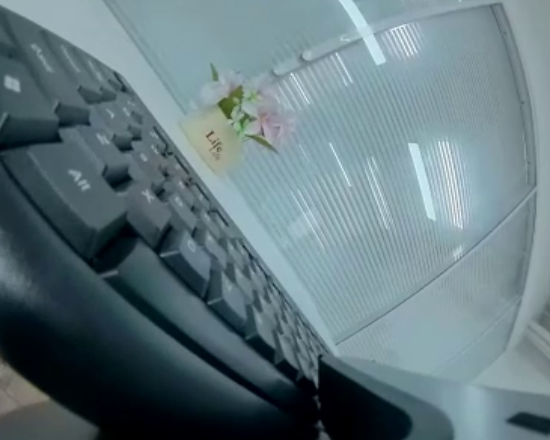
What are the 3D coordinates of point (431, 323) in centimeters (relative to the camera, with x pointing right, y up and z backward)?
(91.0, -57.1, -108.2)

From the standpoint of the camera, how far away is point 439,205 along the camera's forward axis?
0.844 m

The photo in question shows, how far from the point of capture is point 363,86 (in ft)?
2.124

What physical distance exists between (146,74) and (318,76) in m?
0.456

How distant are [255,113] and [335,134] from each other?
0.420 m

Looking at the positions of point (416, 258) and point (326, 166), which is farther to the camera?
point (416, 258)

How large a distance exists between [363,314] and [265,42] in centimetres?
108.2

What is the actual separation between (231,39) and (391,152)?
0.603 m

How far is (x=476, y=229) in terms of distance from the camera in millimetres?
938

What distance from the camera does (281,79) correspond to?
599 millimetres

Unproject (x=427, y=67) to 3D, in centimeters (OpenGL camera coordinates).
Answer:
(53.2, 55.4, -65.7)

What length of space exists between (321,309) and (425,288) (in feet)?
1.833

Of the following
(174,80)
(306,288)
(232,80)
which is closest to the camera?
(232,80)

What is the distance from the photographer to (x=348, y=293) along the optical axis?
88.5 centimetres

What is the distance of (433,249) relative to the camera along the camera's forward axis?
912mm

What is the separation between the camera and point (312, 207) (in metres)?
0.742

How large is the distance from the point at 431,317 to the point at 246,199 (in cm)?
119.8

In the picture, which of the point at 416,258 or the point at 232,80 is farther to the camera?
the point at 416,258

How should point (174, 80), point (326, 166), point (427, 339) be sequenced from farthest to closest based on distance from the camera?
1. point (427, 339)
2. point (326, 166)
3. point (174, 80)

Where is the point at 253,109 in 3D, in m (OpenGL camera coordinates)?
(-0.031, 0.169, -0.334)

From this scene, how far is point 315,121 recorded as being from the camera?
0.659 m

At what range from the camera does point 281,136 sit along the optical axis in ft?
1.227

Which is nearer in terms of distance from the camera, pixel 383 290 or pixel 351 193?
pixel 351 193
